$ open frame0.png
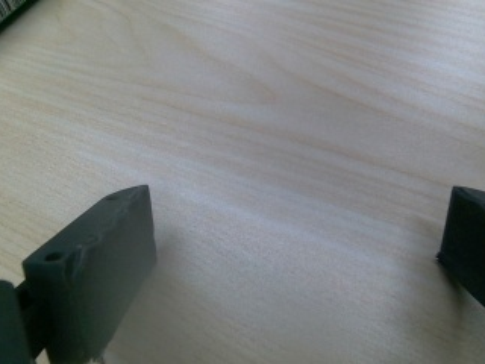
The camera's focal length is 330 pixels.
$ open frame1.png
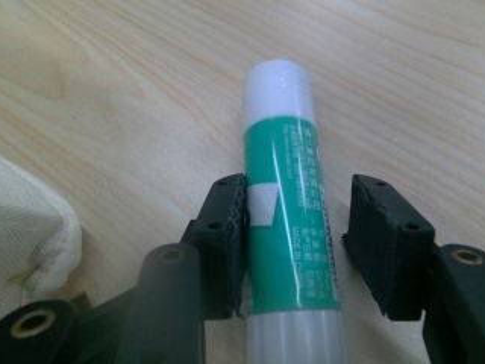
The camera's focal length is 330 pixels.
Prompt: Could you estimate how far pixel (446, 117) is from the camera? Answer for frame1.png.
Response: It's about 127 mm away.

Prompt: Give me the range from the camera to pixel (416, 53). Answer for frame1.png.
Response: Roughly 145 mm from the viewpoint.

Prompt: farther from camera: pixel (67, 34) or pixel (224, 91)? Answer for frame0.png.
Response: Farther: pixel (67, 34)

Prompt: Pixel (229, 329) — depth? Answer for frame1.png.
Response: The depth is 89 mm.

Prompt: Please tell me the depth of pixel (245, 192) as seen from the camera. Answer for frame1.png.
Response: I'd estimate 92 mm.

